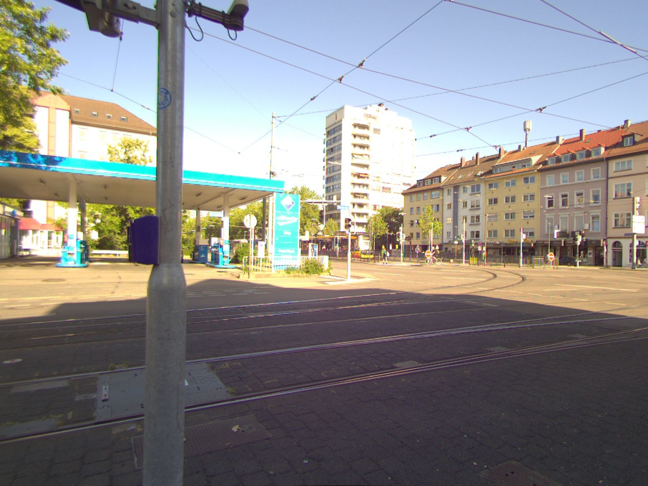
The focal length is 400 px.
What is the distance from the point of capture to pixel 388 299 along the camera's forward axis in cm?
1026

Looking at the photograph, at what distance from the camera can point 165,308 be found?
28.1ft

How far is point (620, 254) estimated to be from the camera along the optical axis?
2029 inches

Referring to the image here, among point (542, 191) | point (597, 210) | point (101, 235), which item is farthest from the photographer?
point (542, 191)

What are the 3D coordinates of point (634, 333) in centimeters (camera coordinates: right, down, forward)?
(511, 144, 635)

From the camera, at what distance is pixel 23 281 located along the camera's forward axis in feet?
47.1

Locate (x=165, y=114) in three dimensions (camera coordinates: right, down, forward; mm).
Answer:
(-614, -478, 1582)

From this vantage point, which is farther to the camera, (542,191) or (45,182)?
(542,191)

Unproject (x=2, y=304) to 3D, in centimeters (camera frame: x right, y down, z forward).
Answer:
(-771, 143, 991)

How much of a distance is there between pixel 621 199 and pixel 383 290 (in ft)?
179

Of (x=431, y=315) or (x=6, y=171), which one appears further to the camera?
(x=6, y=171)

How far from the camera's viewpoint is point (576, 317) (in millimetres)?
7814

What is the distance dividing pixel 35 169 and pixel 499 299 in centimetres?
2148

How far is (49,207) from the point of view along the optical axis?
49.7m

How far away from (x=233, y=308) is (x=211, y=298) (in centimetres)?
220

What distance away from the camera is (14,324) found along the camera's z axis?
6.84 metres

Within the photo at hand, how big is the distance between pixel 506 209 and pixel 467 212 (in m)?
8.40

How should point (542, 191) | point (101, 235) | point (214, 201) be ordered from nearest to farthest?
point (214, 201) < point (101, 235) < point (542, 191)

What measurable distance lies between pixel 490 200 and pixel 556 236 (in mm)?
14628

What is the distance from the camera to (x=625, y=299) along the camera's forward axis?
430 inches

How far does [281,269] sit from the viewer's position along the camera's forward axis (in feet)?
61.9

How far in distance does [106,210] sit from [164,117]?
5003cm

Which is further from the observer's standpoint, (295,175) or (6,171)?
(295,175)
